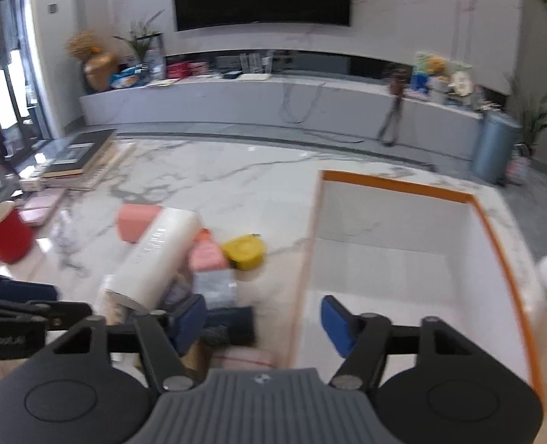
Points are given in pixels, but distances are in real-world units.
Input: dist pixel x=475, y=176 to pixel x=91, y=123?
Output: 3.06 metres.
Input: From this vantage point, how far off is pixel x=475, y=176?
Output: 1.41 metres.
Input: Estimate the distance between the camera and pixel x=119, y=132.
Output: 1.96 metres.
Input: Check if pixel x=242, y=264 is closer to camera than pixel x=354, y=92. Return a boolean.
Output: True
Input: how far away is pixel x=55, y=84 from the camera in this shot
Output: 1.81 metres.
Input: How far into the scene is pixel x=91, y=123, counting from the camera?
Output: 2.19 metres.
Input: Depth of pixel x=235, y=215 from the viewer?
Output: 0.47 metres.
Input: Say how far pixel x=235, y=215 is from pixel x=55, y=84.
Output: 2.61 metres.
